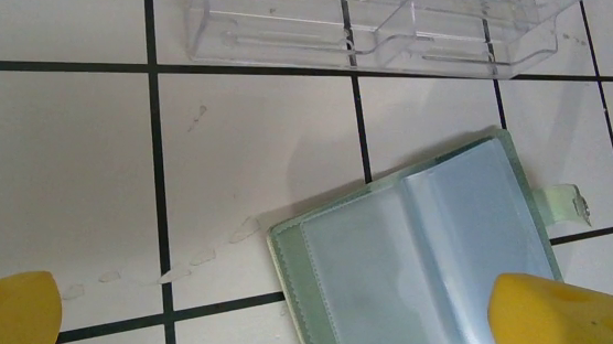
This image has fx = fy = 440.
Where in the image can you see any card holder? Answer "n/a" if you can't see it.
Answer: (418, 282)
